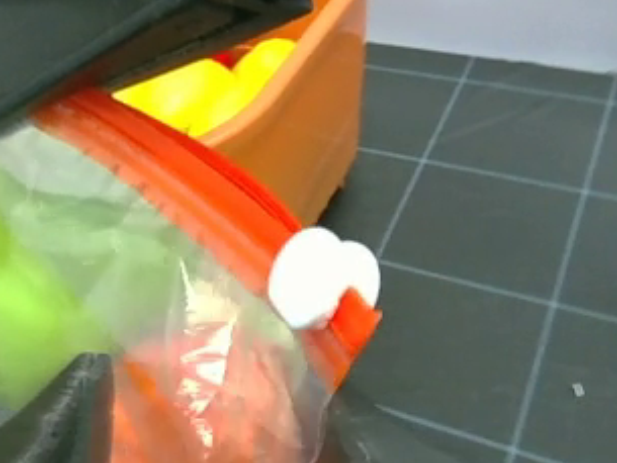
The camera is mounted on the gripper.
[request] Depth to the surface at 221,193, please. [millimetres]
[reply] Close to 138 millimetres.
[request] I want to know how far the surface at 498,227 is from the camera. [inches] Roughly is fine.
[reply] 21 inches from the camera.
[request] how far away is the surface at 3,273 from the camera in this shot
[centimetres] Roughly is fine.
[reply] Roughly 17 centimetres from the viewpoint.
